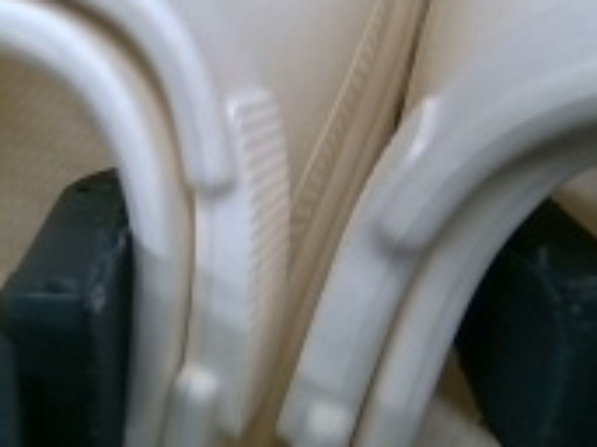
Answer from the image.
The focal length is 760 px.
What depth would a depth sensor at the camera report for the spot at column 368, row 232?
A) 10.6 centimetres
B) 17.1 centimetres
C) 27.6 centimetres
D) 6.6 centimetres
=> D
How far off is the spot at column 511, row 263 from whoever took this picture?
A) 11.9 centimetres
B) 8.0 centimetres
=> B
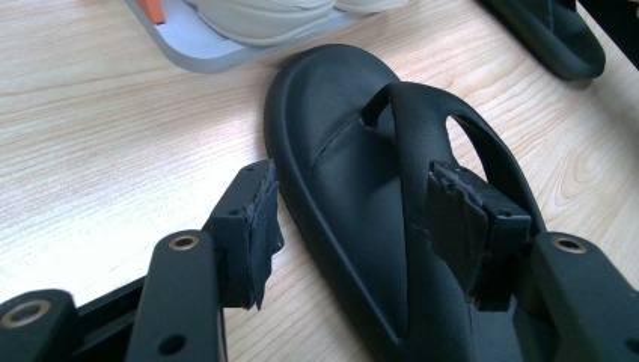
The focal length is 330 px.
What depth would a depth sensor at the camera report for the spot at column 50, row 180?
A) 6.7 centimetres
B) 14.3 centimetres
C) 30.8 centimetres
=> B
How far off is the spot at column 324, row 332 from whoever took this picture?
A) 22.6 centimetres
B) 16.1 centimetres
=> B
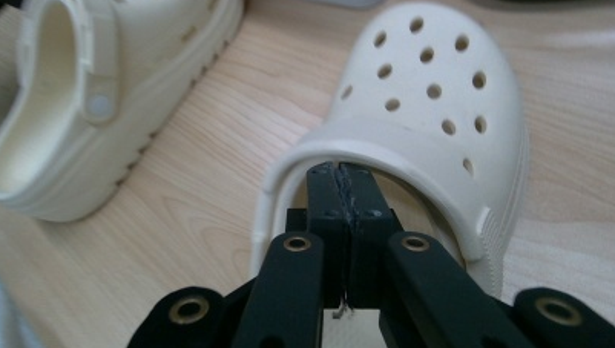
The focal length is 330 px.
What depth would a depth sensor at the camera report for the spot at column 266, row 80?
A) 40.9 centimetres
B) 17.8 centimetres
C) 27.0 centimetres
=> C
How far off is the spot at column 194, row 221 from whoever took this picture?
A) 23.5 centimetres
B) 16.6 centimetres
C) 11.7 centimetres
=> A
